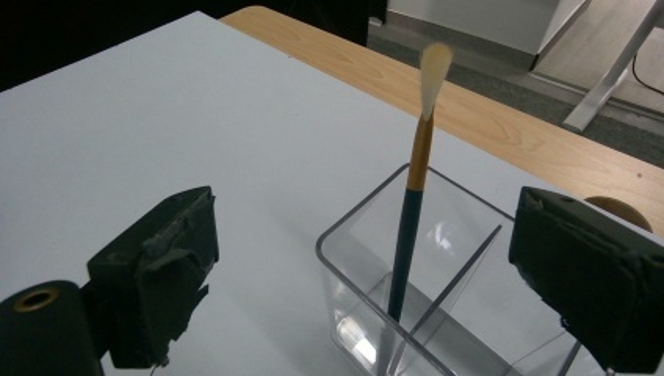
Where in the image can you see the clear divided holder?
(368, 235)

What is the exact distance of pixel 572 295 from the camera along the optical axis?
0.242 ft

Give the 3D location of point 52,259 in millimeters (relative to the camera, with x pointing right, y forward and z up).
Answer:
(-199, 241, -51)

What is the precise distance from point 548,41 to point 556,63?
0.107 metres

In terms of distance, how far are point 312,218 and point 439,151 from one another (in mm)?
125

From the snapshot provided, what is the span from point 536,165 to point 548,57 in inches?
61.49

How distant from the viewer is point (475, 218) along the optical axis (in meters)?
0.137

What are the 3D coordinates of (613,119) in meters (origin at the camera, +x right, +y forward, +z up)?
(1.059, 1.270, 0.255)

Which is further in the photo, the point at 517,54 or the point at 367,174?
the point at 517,54

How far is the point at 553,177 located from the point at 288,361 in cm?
26.1

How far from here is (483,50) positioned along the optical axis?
59.77 inches

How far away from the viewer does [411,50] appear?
1607mm

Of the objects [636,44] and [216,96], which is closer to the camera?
[216,96]

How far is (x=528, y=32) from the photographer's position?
4.476ft

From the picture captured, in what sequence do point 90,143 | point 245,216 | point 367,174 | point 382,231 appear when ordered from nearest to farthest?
point 382,231 < point 245,216 < point 367,174 < point 90,143

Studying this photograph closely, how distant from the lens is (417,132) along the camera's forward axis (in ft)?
0.433

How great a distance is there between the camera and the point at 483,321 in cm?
19.8

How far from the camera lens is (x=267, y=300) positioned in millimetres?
215

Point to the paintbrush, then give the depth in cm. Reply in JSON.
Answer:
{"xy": [411, 227], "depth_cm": 14.4}
